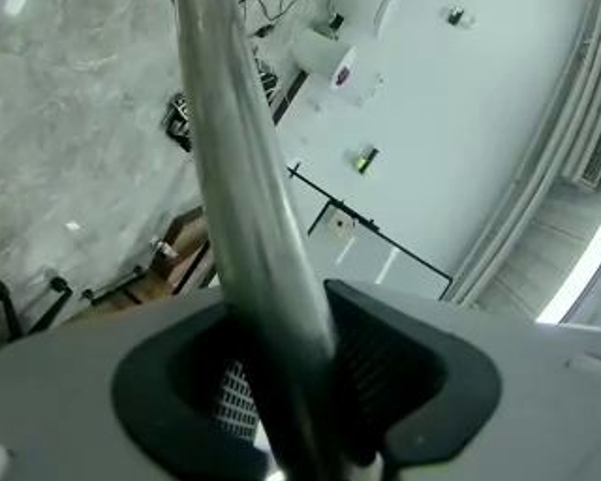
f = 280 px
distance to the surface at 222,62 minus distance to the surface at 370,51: -2.2 m
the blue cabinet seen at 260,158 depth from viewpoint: not in this picture
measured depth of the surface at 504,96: 2.2 m
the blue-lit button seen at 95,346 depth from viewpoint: no blue-lit button visible
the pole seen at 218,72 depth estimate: 0.1 m
